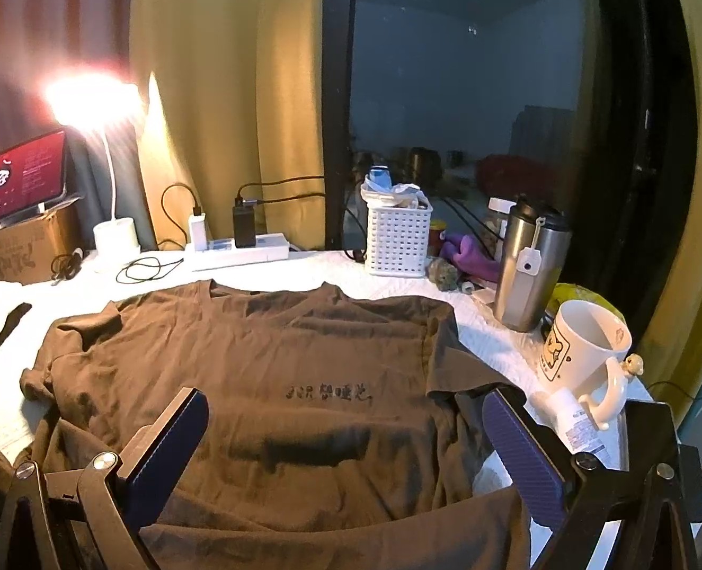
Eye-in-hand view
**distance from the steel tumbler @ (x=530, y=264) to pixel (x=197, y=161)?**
21.0 inches

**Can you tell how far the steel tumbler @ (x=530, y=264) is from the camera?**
13.2 inches

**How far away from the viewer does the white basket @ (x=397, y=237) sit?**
19.4 inches

